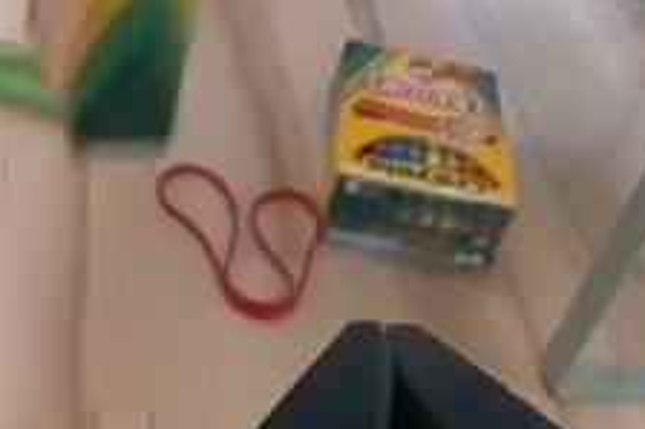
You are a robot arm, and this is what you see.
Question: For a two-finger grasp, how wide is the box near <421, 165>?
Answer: About 0.074 m, judging by the image.

